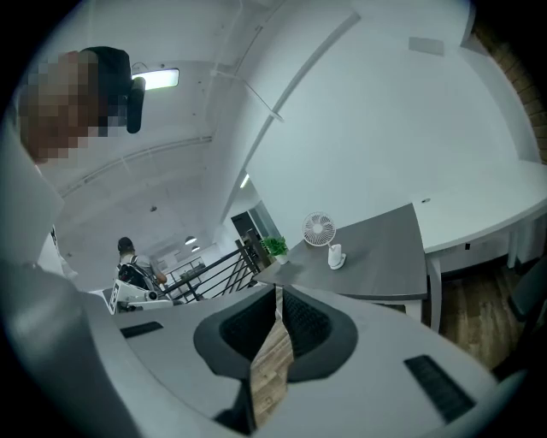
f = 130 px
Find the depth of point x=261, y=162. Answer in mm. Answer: approx. 1662 millimeters
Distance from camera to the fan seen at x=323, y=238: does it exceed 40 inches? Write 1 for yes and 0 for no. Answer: 0
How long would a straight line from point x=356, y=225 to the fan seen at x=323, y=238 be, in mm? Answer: approx. 663 millimeters
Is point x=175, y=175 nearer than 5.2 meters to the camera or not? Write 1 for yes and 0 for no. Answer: 1
